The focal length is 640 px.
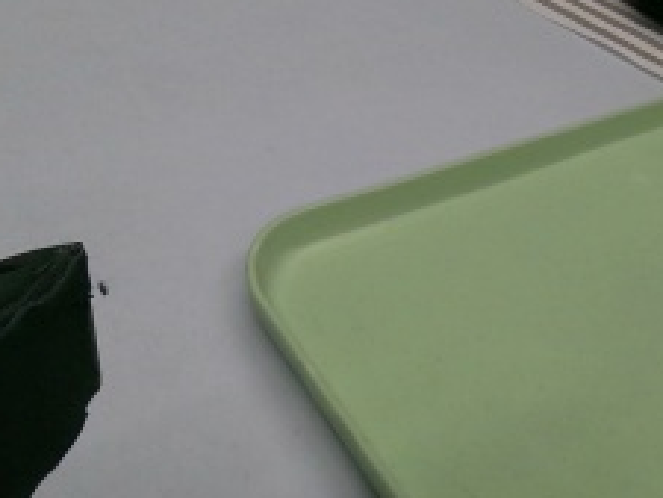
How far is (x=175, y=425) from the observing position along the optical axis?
18.0 cm

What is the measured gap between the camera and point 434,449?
0.580 ft

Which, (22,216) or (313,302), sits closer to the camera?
(313,302)

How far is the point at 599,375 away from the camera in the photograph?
0.652 feet

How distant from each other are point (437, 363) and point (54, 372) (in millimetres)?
138

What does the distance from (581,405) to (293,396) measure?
87 millimetres

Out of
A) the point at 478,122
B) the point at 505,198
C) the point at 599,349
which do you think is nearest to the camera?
the point at 599,349

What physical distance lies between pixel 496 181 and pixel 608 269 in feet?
0.199

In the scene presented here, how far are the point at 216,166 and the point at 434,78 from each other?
5.50 inches

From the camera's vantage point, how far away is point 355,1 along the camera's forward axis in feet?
1.373

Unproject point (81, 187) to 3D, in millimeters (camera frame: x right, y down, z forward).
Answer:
(-98, -24, 257)

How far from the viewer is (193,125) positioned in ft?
0.966

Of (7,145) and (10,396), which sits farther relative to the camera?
(7,145)

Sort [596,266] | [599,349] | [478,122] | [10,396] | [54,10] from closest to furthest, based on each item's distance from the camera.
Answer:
[10,396] < [599,349] < [596,266] < [478,122] < [54,10]

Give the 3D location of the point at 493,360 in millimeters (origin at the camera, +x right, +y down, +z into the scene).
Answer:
(52, 36, 201)

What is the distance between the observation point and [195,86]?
32.0 centimetres

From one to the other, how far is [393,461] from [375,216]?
0.331 ft

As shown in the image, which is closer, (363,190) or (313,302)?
(313,302)

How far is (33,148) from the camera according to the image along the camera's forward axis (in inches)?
10.78

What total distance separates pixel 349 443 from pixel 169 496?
4.8cm

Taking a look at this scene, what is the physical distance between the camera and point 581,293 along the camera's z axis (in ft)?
0.740

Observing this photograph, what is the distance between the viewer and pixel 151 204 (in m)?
0.251

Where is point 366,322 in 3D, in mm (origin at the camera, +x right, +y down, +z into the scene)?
(12, 24, 209)
